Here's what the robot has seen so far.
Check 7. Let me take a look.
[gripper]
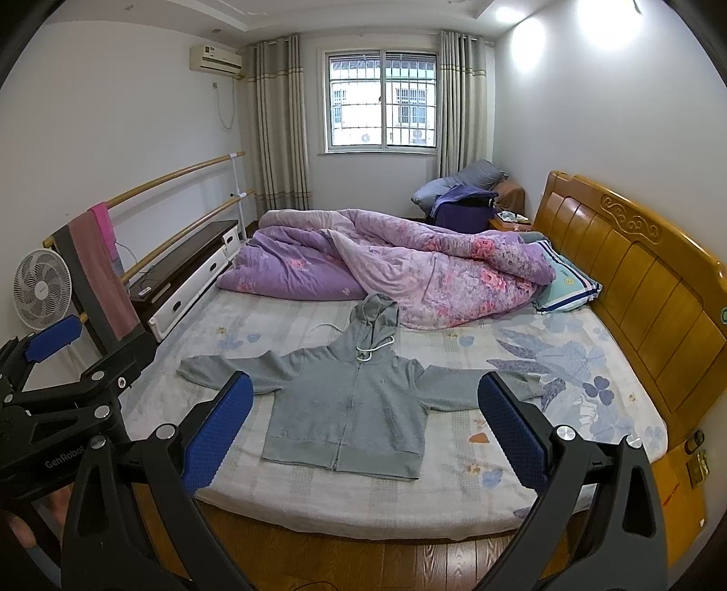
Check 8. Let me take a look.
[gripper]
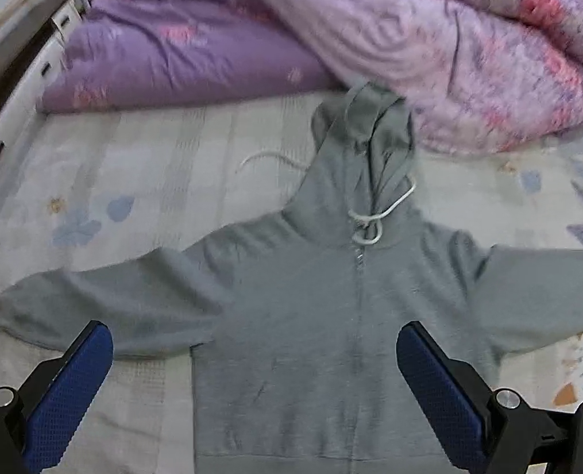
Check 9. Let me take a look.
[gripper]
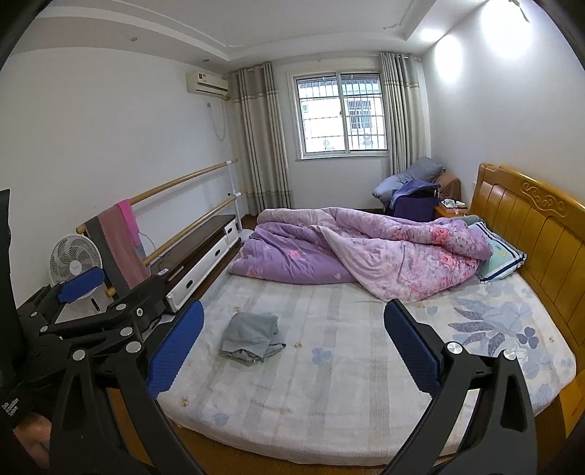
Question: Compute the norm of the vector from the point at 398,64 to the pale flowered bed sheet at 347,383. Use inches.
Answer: 145.5 inches

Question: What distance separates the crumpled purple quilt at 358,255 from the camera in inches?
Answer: 47.6 inches

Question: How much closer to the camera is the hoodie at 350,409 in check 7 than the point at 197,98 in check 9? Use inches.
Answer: 63.6 inches

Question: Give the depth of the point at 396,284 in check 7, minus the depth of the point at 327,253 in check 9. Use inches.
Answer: -7.1 inches

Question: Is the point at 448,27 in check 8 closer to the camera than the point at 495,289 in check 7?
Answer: yes

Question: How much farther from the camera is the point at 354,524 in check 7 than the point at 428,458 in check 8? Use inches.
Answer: 4.2 inches

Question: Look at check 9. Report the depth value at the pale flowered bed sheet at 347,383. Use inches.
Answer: 26.2 inches

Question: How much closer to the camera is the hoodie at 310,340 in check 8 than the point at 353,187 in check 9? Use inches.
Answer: 110.6 inches

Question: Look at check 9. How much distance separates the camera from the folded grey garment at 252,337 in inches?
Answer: 33.8 inches

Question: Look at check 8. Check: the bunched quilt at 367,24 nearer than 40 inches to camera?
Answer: yes

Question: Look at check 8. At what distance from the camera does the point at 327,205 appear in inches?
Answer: 23.2 inches

